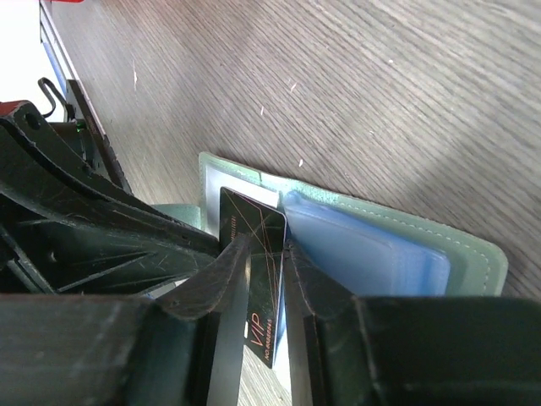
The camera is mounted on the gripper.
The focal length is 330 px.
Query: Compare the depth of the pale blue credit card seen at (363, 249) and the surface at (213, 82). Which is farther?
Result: the surface at (213, 82)
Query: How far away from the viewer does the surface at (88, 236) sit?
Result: 15.5 centimeters
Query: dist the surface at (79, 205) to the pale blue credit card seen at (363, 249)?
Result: 12.2 centimeters
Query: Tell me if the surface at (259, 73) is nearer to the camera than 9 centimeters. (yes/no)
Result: no
